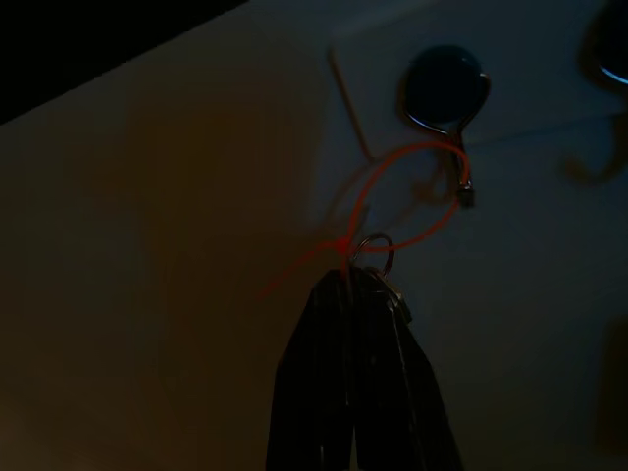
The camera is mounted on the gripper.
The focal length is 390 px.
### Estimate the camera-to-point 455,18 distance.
Roughly 0.090 metres

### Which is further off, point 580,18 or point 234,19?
Point 234,19

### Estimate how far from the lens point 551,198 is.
Roughly 0.106 metres

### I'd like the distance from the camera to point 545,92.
Roughly 0.092 metres

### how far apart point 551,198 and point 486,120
Roughly 0.029 metres

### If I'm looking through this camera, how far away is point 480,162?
Roughly 0.106 metres

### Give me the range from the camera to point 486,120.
Roughly 0.099 metres

